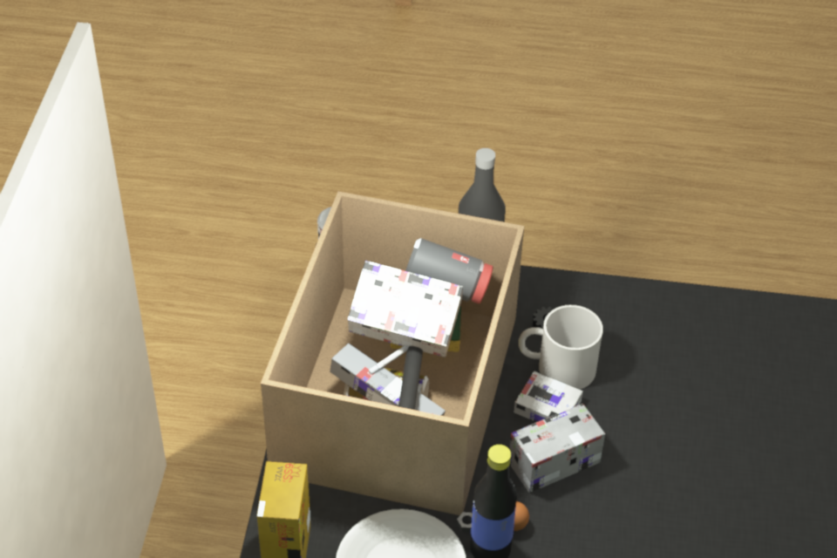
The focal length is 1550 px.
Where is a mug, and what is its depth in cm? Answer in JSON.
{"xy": [568, 334], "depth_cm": 250.3}
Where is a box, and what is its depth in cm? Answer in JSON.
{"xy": [556, 447], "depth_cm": 230.1}
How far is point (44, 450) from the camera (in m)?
2.406
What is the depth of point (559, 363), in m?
2.426
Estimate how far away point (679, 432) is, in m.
2.418
